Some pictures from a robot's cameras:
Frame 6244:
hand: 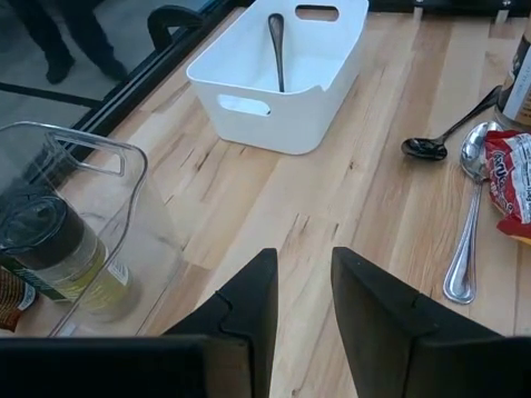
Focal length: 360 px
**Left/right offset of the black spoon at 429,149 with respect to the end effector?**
It comes to 5 inches to the right.

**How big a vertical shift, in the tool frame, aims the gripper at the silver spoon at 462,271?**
Roughly 3 inches down.

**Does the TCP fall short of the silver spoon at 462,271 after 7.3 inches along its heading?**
No.

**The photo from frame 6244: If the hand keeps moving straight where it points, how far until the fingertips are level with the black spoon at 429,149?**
Roughly 9 inches.

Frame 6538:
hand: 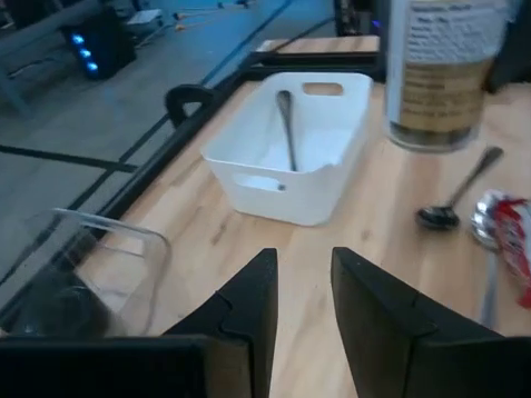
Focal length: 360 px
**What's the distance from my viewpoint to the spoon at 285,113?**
Depth: 19 inches.

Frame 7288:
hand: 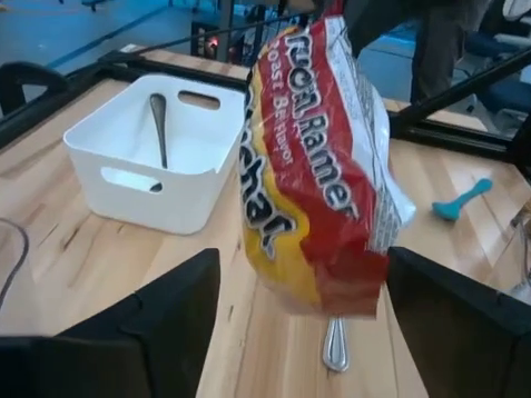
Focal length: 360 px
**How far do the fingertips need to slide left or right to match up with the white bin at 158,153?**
Maybe 6 inches to the left.

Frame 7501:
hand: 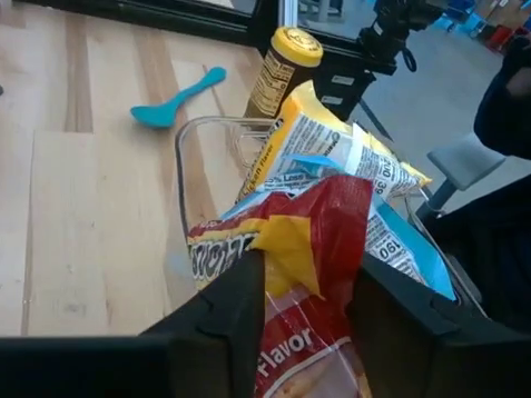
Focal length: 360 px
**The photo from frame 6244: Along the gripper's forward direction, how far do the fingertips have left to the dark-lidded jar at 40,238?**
Around 4 inches to go.

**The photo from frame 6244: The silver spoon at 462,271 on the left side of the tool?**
No.

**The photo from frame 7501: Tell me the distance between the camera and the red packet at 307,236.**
Roughly 4 inches.

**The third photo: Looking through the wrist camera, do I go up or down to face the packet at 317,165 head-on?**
Direction: up.

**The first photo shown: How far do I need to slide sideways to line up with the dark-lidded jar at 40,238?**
6 inches to the left to line up with the dark-lidded jar at 40,238.

